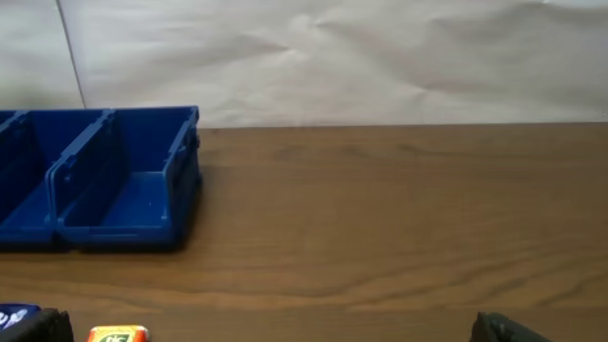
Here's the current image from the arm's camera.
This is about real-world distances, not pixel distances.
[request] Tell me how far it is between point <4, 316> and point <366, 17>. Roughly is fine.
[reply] Best guess: 468 mm.
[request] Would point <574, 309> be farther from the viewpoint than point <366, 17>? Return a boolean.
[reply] false
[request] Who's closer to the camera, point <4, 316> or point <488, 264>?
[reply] Closer: point <4, 316>
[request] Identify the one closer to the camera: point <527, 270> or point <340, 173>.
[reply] The nearer one is point <527, 270>.
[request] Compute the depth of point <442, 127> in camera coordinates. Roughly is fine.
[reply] It's roughly 611 mm from the lens.
